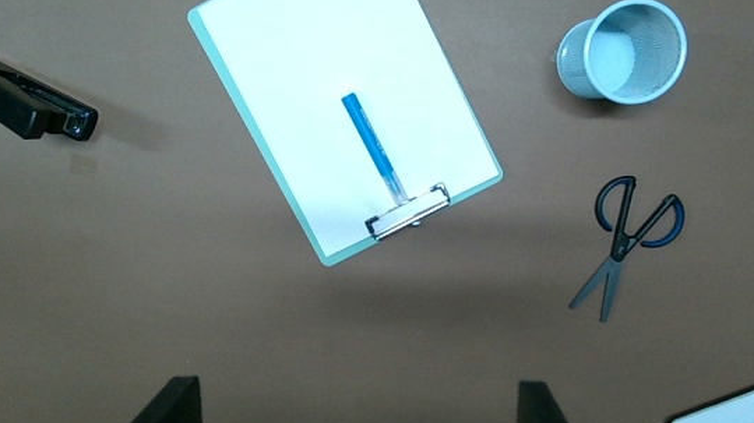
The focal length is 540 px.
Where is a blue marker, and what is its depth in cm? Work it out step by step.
Pixel: (358, 115)
Edge pixels: (347, 95), (403, 203)
Size in pixels = √((403 - 347)² + (203 - 95)²) = 122 px
Physical size ≈ 12.9 cm
Distance from the camera = focal length × physical size / size in pixels = 540 × 12.9 / 122 = 57.1 cm
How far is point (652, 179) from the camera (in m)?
0.58
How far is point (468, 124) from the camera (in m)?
0.57
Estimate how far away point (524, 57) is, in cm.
56.4
